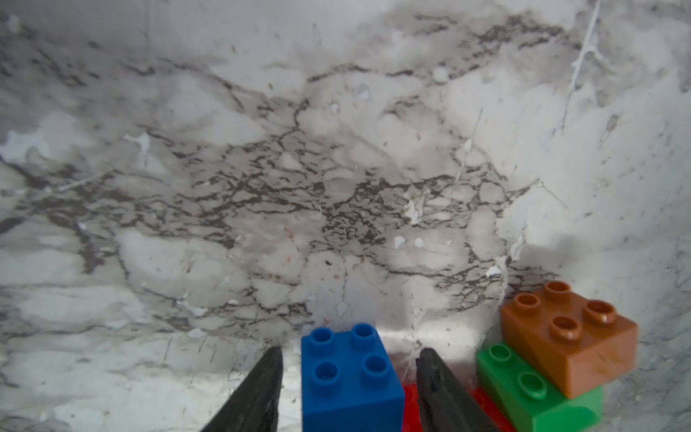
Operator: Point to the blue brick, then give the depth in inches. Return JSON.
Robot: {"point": [347, 373], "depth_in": 3.1}
